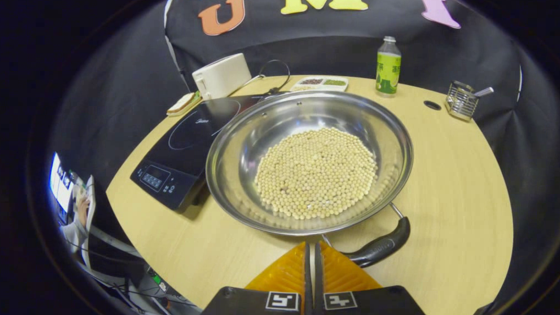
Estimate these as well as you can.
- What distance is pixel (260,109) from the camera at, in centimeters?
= 30.4
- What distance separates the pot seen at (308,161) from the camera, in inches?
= 10.3
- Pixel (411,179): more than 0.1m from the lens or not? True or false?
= True.
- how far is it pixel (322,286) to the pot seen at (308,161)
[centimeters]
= 20.6
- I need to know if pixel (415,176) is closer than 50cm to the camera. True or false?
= True.
